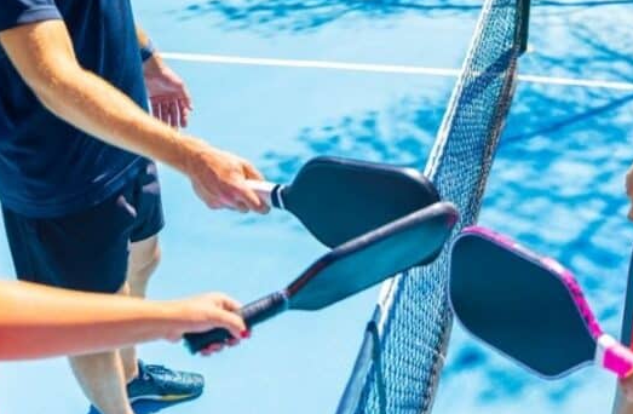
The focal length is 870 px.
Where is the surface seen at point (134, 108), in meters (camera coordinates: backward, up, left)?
(-2.47, 0.27, 0.50)

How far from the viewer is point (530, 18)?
270 inches

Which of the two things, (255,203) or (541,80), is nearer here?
(255,203)

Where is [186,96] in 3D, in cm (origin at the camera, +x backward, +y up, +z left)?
(-359, 44, 52)

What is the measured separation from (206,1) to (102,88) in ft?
18.4

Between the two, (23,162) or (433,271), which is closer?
(23,162)

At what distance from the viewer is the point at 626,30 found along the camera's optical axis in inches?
257

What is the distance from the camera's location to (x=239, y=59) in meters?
6.65

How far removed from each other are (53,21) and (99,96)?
23 cm

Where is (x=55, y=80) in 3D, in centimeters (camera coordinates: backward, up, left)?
(-239, 33, 68)

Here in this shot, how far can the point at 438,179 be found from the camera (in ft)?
11.3

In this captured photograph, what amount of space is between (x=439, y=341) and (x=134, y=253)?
4.38 feet

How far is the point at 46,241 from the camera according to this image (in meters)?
2.87

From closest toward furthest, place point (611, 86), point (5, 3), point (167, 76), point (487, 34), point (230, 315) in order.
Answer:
point (230, 315), point (5, 3), point (167, 76), point (487, 34), point (611, 86)

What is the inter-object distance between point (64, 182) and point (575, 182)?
309 cm

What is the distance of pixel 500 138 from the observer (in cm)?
535

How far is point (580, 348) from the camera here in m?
2.24

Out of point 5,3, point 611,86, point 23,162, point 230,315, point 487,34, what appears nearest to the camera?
point 230,315

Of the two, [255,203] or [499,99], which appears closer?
[255,203]

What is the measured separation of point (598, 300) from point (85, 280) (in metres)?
2.37

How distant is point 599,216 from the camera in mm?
4577

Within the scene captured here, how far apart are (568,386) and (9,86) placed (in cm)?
244

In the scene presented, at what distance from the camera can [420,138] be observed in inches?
211
